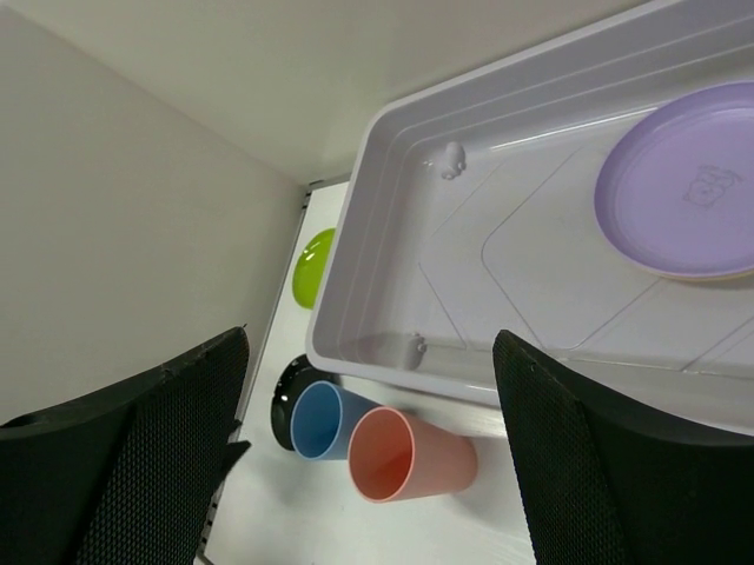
Okay, so there's the plate at (674, 194). Is the black round dish at (299, 373) farther from the camera than that, or closer?
1. farther
2. closer
Answer:
1.
Fingers open to 3.3 centimeters. Is the coral-pink cup at (385, 467) too wide for them?
1. No
2. Yes
Answer:
2.
With the plate at (674, 194) as the goal, is the required motion of the blue cup at (328, 411) to the left or to the right in the image?
1. right
2. left
Answer:
1.
Compared to the coral-pink cup at (385, 467), does the plate at (674, 194) lie to the left or the right in this wrist-camera image?
1. right
2. left
Answer:
1.
